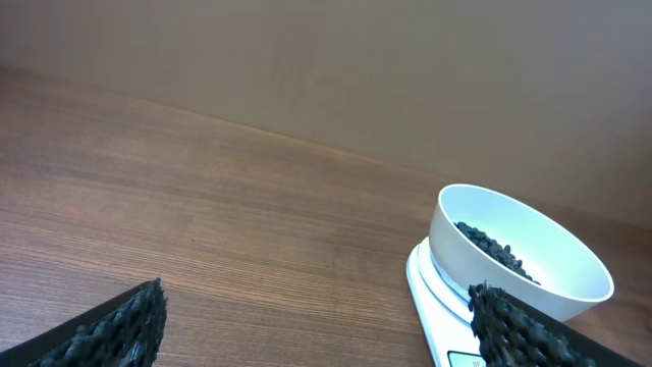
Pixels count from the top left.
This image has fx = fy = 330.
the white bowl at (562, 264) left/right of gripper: right
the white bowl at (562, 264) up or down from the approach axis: down
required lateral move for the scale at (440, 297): right
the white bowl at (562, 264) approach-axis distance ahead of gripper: 8.2 inches
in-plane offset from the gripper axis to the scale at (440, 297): right 4.3 inches / down 6.5 inches
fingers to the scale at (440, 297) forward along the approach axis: 6.6 inches
